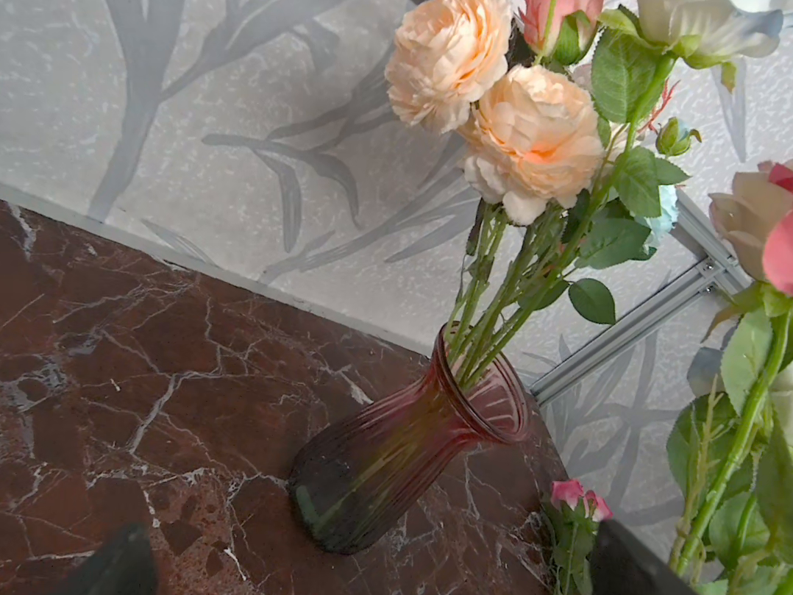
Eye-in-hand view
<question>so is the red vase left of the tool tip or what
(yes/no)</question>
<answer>No.</answer>
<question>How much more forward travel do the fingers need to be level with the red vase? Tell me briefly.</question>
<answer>About 23.4 cm along the axis.</answer>
